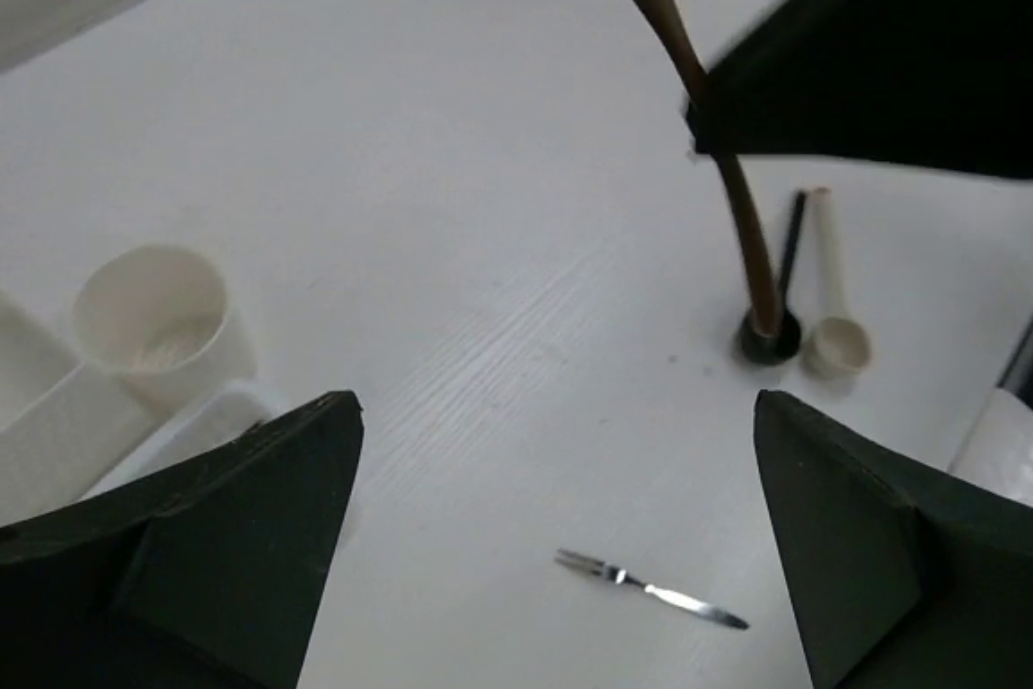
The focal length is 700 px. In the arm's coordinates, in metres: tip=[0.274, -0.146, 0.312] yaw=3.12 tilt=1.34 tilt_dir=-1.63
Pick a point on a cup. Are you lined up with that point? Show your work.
Cup: at (156, 323)
Spot straight below the gripper: (482, 570)
Error right in the picture ~ -0.208 m
Error up in the picture ~ 0.139 m
Picture right, in the arm's axes = (cos(yaw), sin(yaw)) = (cos(3.12), sin(3.12)) = (-1.000, 0.022)
Picture up, in the arm's axes = (-sin(yaw), cos(yaw)) = (-0.022, -1.000)
Move = error right * picture right + error up * picture up = -0.208 * (-1.000, 0.022) + 0.139 * (-0.022, -1.000) = (0.205, -0.144) m
Goal = tip + move = (0.274, -0.146) + (0.205, -0.144) = (0.479, -0.290) m
Length of the move = sqrt(0.205**2 + (-0.144)**2) = 0.251 m
Lined up (within 0.02 m)? 0.251 >= 0.02, so no
